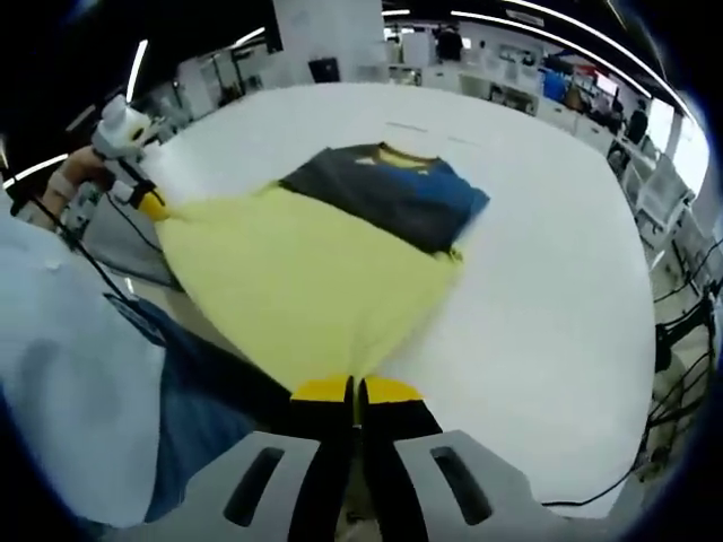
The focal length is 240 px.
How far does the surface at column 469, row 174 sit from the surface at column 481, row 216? About 11.9 centimetres.
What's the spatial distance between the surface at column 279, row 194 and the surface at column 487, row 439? About 39.2 centimetres.
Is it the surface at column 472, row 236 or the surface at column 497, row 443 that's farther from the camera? The surface at column 472, row 236.
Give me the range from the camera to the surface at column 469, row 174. About 37.7 centimetres.
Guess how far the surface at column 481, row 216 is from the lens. About 31.0 centimetres.
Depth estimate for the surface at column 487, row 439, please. About 15.0 centimetres.
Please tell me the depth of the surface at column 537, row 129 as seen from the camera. About 55.4 centimetres.
